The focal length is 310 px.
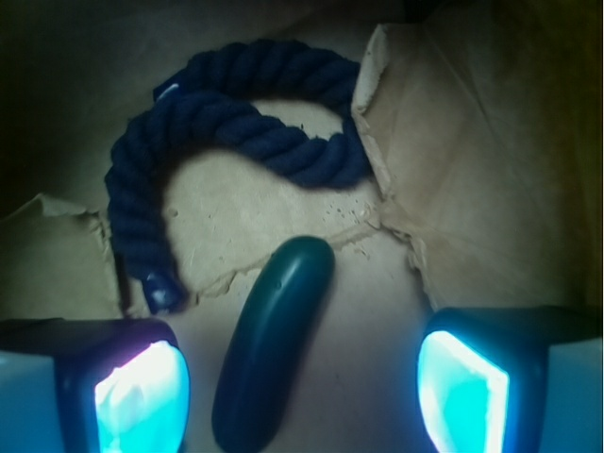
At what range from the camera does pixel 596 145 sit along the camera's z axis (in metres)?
0.08

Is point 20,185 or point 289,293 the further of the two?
point 20,185

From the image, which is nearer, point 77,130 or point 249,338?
point 249,338

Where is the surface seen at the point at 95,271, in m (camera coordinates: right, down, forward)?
(-0.072, 0.015, 0.115)

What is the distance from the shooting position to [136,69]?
4.37 inches

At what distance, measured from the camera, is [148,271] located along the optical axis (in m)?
0.11

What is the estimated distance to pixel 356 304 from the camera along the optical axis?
0.11 metres

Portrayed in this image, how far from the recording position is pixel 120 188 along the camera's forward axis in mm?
106

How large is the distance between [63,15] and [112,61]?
0.069 feet

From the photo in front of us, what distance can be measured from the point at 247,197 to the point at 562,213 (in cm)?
11.2

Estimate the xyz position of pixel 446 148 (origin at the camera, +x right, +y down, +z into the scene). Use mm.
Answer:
(58, -30, 111)

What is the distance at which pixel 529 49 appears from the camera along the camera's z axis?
9.3cm

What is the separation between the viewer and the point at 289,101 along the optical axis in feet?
0.40

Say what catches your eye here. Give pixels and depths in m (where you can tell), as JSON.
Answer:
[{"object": "pickle", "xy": [272, 344], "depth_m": 0.094}, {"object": "thick twisted navy rope", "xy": [227, 124]}]

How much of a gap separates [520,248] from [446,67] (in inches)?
2.83

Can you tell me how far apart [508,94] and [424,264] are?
6.7cm

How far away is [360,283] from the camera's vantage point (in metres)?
0.11
